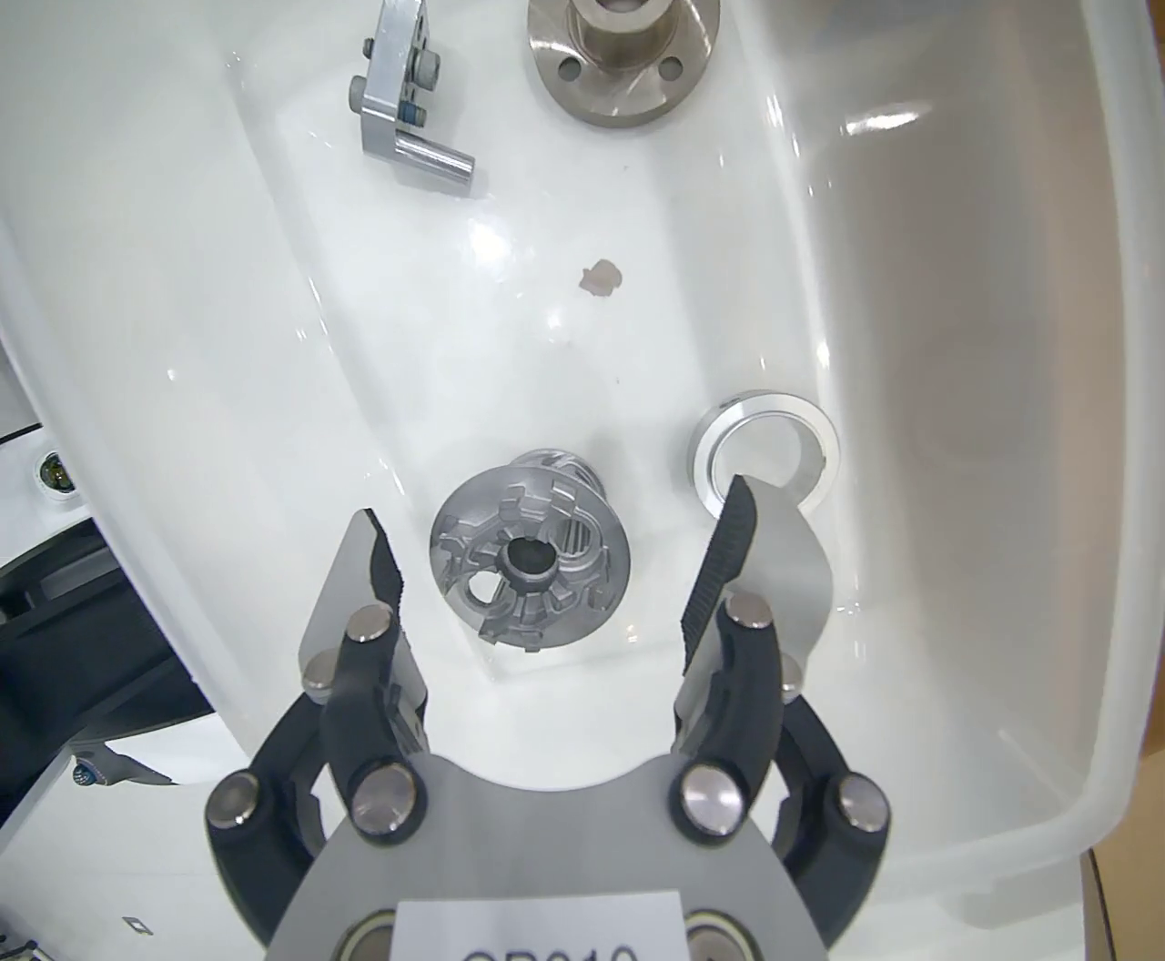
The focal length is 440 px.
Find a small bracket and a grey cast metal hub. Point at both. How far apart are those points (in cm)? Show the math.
Small bracket: at (402, 90), depth: about 12.3 cm
Grey cast metal hub: at (530, 571), depth: about 13.1 cm
Difference in the image plane: about 14.9 cm
Depth difference = 13.1 - 12.3 = 0.8 cm
Straight-line distance = sqrt(difference in the image plane^2 + depth difference^2) = sqrt(14.9^2 + 0.8^2) = 14.9 cm
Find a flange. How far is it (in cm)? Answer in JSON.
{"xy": [622, 54], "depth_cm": 11.9}
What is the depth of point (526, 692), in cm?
21.6
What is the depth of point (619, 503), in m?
0.180
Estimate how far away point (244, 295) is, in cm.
16.5
